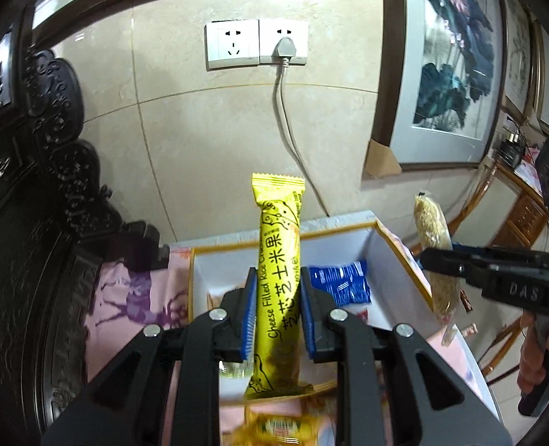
**Question:** If I'm looking through this camera, how far away is point (196, 328)?
A. 2.7 inches
B. 1.7 inches
C. 1.1 inches
**Answer:** A

**Question:** Estimate, in the real 3D scene, the distance from point (370, 186) to point (284, 405).
A. 21.1 inches
B. 43.9 inches
**Answer:** A

**Question:** Point (335, 93) or point (284, 405), farther from camera?
A. point (335, 93)
B. point (284, 405)
**Answer:** A

**Question:** Which sits in front relative to the camera, point (370, 186) or point (289, 364)?
A. point (370, 186)
B. point (289, 364)
**Answer:** B

**Question:** Compute the depth of point (445, 112) in camera coordinates.
A. 34.1 inches
B. 15.8 inches
**Answer:** B

**Question:** Give me the depth of point (107, 281).
A. 22.8 inches
B. 35.8 inches
C. 14.5 inches
**Answer:** C

